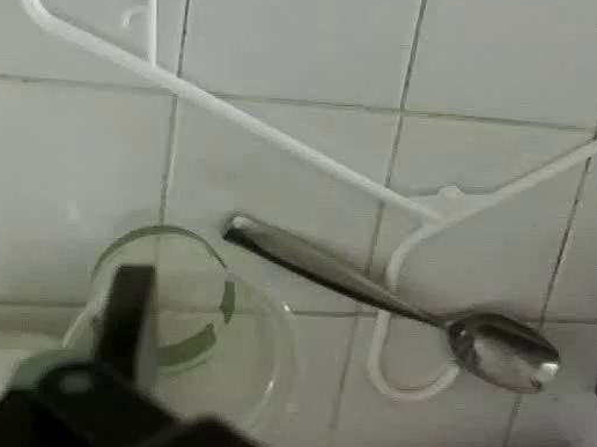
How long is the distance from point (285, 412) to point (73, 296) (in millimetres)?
130

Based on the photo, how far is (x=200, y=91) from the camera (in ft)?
1.268

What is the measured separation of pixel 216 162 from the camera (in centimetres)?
40.3

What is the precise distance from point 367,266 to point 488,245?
0.068 meters

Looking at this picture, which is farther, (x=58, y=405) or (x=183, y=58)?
(x=183, y=58)

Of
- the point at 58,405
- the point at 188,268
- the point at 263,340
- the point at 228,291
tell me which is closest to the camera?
the point at 58,405

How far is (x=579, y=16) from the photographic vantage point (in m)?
0.426

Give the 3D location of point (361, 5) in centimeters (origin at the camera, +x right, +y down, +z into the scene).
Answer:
(2.9, -10.1, 39.2)

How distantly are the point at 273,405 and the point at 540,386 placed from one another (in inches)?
6.09

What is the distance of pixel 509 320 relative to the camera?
1.570ft

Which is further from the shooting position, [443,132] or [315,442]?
[315,442]

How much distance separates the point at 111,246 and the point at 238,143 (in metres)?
0.078

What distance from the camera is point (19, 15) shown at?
35.2 centimetres

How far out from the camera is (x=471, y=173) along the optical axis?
44.4cm

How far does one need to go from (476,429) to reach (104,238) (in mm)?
253

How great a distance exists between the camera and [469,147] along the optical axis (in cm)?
43.8

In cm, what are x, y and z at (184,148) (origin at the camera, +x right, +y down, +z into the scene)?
(-5.4, -3.6, 39.6)

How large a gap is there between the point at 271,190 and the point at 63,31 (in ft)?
0.410

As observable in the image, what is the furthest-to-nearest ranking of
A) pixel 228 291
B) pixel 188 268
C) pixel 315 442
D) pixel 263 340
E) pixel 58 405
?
pixel 315 442
pixel 263 340
pixel 228 291
pixel 188 268
pixel 58 405

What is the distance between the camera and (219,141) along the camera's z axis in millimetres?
399

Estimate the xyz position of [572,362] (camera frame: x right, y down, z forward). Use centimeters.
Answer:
(15.8, 8.1, 51.2)

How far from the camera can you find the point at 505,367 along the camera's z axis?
478 mm

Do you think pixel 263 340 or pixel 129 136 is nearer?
pixel 129 136
